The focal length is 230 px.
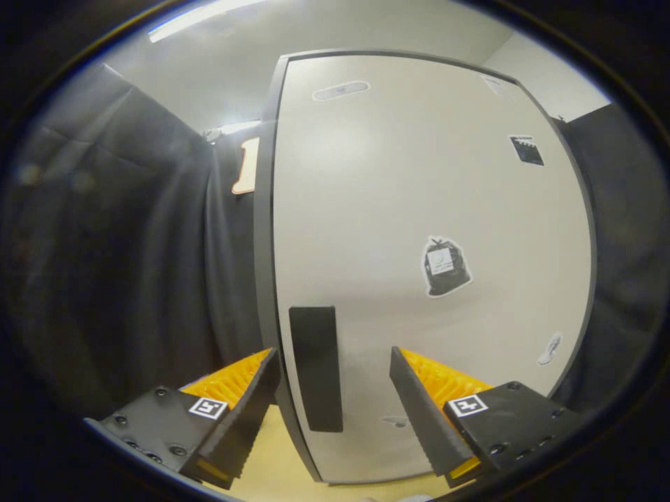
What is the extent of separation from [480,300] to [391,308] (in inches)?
2.93

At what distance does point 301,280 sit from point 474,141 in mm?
210

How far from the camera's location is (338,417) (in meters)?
0.143

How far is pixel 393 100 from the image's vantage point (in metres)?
0.172

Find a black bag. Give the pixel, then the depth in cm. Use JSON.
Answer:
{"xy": [444, 265], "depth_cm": 15.8}

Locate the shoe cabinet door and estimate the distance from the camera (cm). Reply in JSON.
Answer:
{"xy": [419, 230], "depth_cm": 16.2}

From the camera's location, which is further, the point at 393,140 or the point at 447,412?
the point at 393,140

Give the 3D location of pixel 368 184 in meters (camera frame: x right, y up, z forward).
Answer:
(0.026, 0.060, 0.170)

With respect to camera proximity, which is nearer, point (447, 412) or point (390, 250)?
point (447, 412)

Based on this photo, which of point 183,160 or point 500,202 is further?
point 183,160

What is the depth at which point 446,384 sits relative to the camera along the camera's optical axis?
8.3cm

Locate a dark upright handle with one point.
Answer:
(315, 368)

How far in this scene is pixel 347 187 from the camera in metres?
0.172

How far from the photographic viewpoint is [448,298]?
156 millimetres

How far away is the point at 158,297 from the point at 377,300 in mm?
820

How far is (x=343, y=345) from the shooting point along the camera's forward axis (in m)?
0.164

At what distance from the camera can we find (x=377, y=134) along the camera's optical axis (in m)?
0.172

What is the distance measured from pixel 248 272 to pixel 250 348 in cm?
32.9

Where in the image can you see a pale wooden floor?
(280,467)

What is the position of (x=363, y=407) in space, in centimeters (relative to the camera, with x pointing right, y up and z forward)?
(2.5, -16.2, 15.9)

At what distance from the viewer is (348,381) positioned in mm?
162
